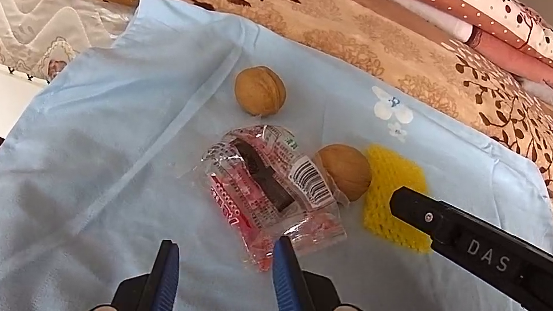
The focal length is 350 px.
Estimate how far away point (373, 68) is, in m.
0.367
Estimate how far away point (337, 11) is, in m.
0.418
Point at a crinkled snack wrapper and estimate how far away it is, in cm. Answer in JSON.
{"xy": [273, 191], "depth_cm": 17.6}
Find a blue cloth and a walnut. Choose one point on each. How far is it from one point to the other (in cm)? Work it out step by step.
Blue cloth: pixel (87, 148), depth ≈ 17.8 cm
Walnut: pixel (344, 166), depth ≈ 19.1 cm
Difference in the image plane ≈ 14.1 cm
Depth difference = 19.1 - 17.8 = 1.3 cm
Distance = sqrt(difference in the image plane^2 + depth difference^2) = sqrt(14.1^2 + 1.3^2) = 14.2 cm
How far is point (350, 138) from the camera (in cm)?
26.0
